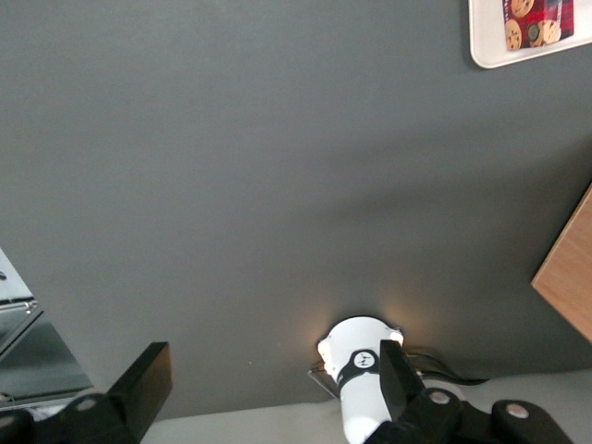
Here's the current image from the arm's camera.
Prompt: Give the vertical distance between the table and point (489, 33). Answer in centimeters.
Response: 0.0

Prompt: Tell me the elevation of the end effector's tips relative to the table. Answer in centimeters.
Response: 48.8

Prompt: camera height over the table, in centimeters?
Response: 61.1

